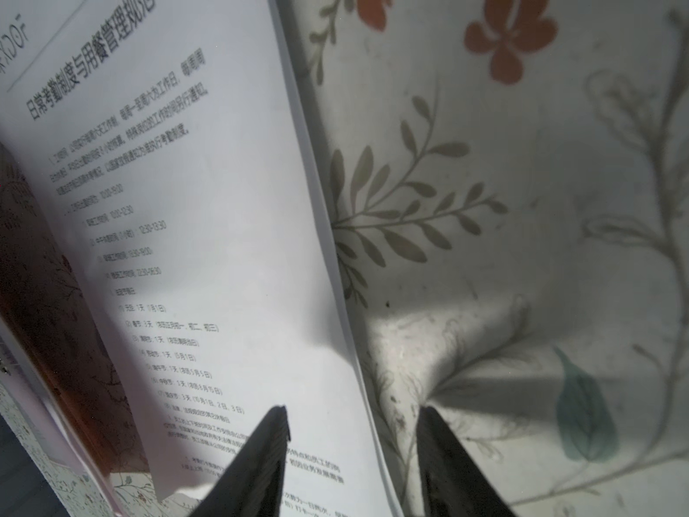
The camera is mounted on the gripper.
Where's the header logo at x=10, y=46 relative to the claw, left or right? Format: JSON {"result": "left"}
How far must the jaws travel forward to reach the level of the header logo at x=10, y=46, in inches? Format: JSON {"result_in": 4.2}
